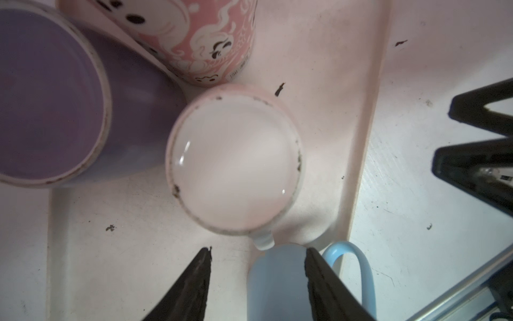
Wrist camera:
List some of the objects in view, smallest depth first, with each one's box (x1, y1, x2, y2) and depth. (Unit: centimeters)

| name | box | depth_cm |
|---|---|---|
| pink ghost mug | [87, 0, 257, 87] | 9.1 |
| white tray | [47, 0, 391, 321] | 17.2 |

